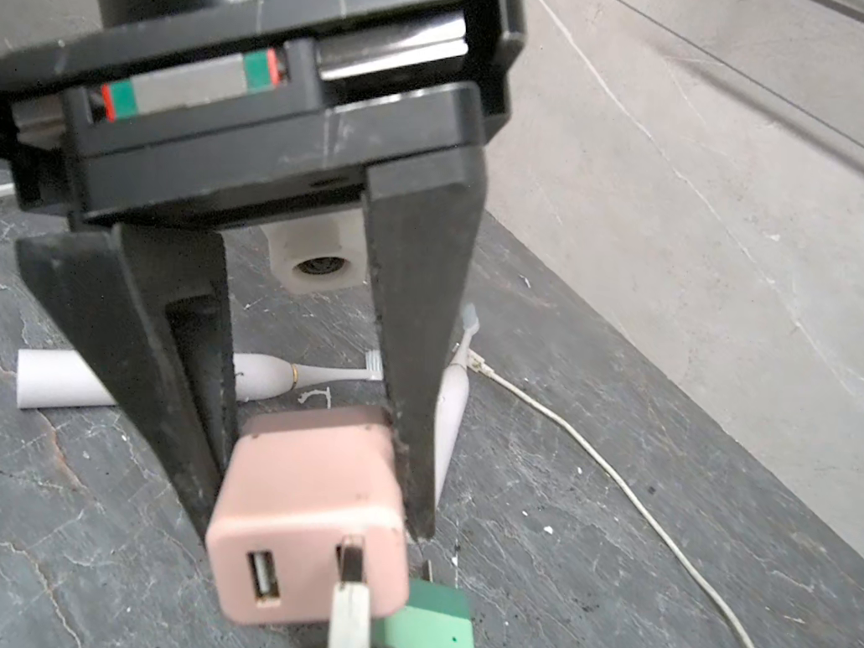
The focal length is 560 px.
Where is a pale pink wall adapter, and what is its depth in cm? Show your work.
Position in the image: (312, 495)
Edges: (210, 524), (402, 509)
Span in the image = √((402 - 210)² + (524 - 509)²) = 193 px
Physical span ≈ 3.8 cm
Depth = focal length · physical span / span in the image = 560 · 3.8 / 193 = 11.0 cm
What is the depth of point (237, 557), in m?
0.112
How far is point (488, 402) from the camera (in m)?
0.399
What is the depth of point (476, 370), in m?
0.417
